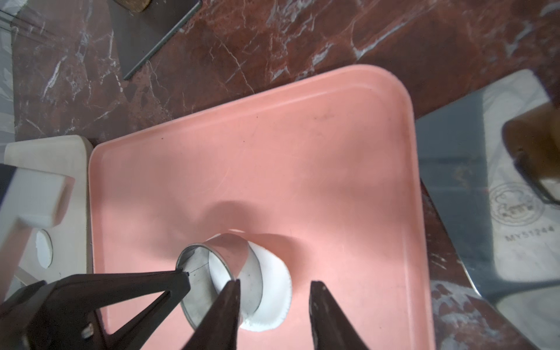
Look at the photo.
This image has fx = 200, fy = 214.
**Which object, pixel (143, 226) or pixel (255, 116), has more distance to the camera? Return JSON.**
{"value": "pixel (143, 226)"}

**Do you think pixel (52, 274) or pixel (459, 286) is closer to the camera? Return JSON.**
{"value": "pixel (459, 286)"}

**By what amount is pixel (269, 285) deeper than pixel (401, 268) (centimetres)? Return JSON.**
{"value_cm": 3.1}

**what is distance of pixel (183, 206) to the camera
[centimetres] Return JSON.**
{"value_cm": 21.0}

